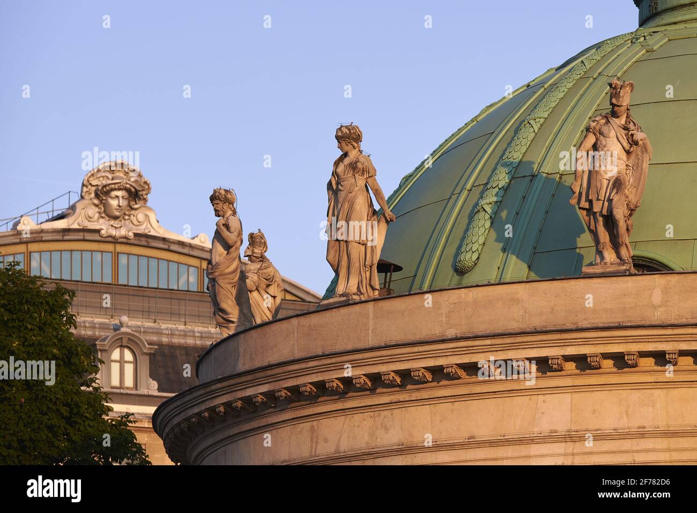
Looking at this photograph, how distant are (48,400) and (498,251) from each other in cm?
1050

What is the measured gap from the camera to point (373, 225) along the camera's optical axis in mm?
39906

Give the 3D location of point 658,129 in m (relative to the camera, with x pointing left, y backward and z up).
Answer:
(-6.49, -45.53, 2.66)

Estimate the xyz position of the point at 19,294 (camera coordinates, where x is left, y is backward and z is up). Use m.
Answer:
(7.38, -48.84, -0.86)

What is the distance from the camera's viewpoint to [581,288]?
37.9 m

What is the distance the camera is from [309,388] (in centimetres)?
3956

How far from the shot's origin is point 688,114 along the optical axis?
45.9 metres

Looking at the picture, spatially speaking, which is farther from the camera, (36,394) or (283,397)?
(36,394)

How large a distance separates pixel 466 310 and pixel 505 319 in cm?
80

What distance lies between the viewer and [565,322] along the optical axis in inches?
1490

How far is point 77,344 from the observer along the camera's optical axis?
164 feet

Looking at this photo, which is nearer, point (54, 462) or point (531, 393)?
point (531, 393)

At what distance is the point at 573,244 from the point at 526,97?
7.11 m

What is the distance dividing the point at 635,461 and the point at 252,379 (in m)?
7.53

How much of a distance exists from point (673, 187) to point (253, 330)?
9.30 meters

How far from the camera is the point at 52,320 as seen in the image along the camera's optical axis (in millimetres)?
49188

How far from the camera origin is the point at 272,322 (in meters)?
40.9

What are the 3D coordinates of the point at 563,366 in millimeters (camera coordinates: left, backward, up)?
(-3713, -37531, -1891)

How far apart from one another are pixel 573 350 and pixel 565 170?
8864mm

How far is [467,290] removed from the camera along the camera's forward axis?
38.9 metres
